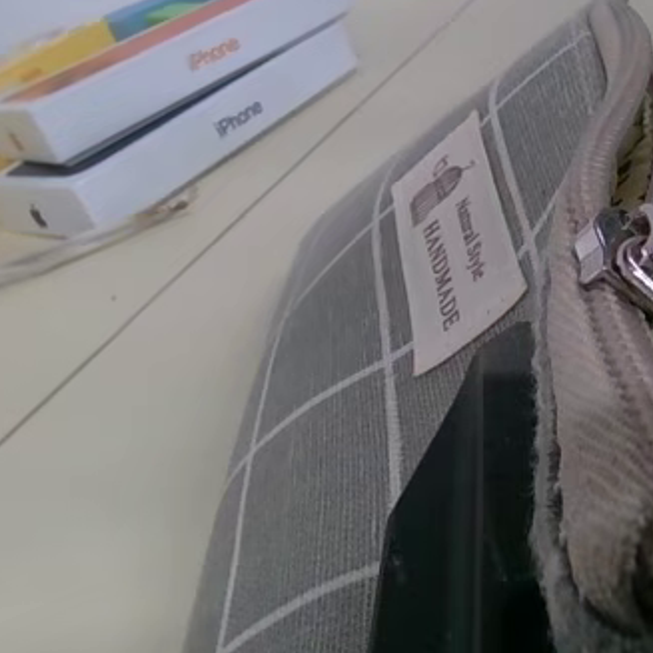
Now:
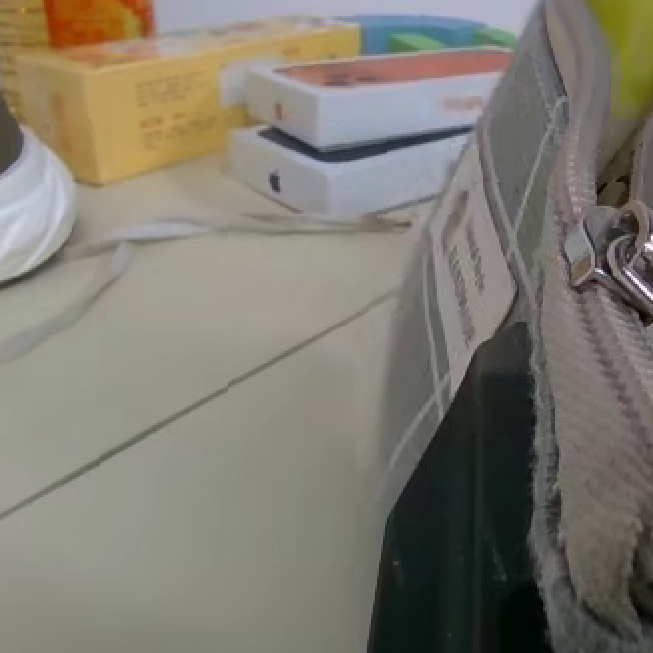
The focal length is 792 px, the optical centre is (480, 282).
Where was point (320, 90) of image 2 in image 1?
[35, 102]
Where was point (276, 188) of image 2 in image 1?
[42, 223]
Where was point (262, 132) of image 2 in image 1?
[13, 171]
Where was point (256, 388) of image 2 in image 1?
[6, 454]
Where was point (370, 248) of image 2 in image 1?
[146, 247]
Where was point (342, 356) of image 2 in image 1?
[104, 379]
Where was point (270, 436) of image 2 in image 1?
[15, 504]
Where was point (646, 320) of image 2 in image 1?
on the gripper
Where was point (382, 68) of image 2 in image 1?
[116, 52]
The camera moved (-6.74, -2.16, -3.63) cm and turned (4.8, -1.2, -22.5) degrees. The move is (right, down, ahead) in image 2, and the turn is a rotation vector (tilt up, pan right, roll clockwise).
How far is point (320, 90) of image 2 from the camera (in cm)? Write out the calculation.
In image 1: (35, 102)
Lens distortion: small
Corrected for the turn = (35, 102) rotated by (-4.8, 1.2, 22.5) degrees = (152, 23)
Parallax in x = 152 - 320 = -168 px
Pixels from centre = 152 - 480 = -328 px
Depth = (focal length * move right - pixels from centre * move ahead) / parallax = (792 * (-6.74) - (-328) * (-3.63)) / (-168) = (-5338.08 - 1190.64) / (-168) = -6528.72 / (-168) = 38.9 cm
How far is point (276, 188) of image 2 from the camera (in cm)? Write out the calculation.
In image 1: (42, 223)
Lens distortion: small
Corrected for the turn = (42, 223) rotated by (-4.8, 1.2, 22.5) degrees = (110, 132)
Parallax in x = 110 - 276 = -166 px
Pixels from centre = 110 - 480 = -370 px
Depth = (focal length * move right - pixels from centre * move ahead) / parallax = (792 * (-6.74) - (-370) * (-3.63)) / (-166) = (-5338.08 - 1343.1) / (-166) = -6681.18 / (-166) = 40.2 cm
